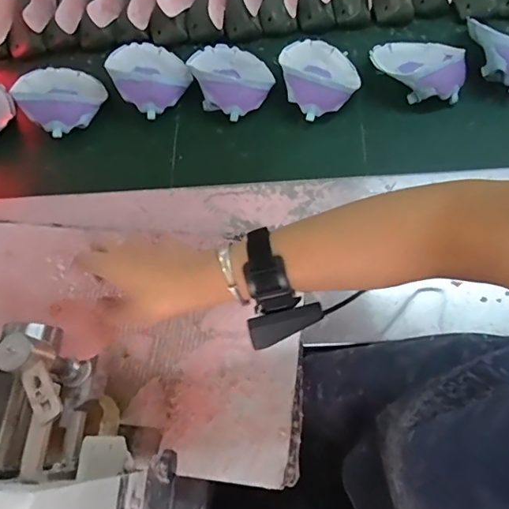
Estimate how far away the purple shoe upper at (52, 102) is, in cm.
81.4
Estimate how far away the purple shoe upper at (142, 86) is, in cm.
81.8
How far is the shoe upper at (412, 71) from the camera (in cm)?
80.6
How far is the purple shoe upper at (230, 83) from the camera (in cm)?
80.5
